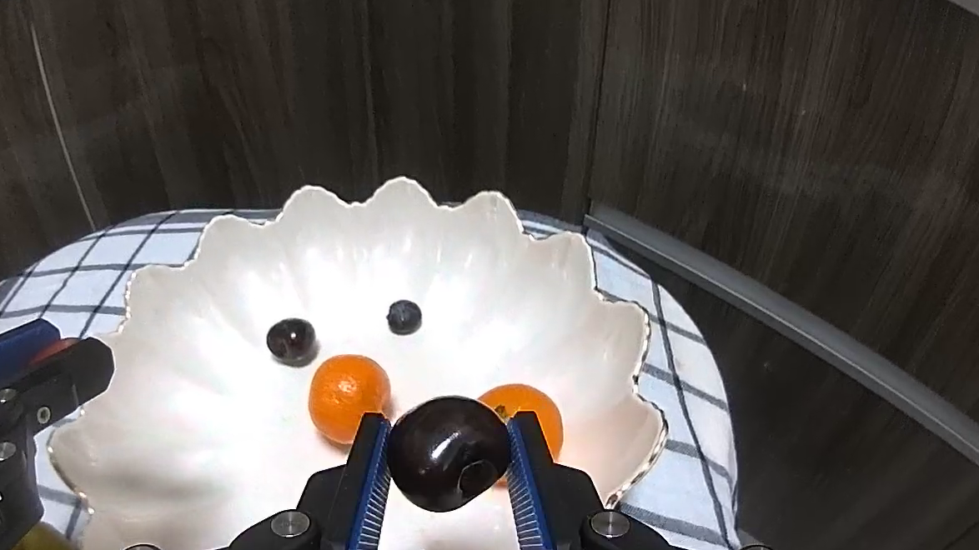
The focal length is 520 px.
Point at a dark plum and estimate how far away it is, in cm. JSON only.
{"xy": [447, 452], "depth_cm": 10.5}
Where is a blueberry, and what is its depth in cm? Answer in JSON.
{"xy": [405, 317], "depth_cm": 30.6}
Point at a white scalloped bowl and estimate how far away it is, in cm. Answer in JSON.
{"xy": [201, 442], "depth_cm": 24.7}
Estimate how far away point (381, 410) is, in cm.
23.7
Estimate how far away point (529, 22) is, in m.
0.475
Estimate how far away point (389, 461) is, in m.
0.110
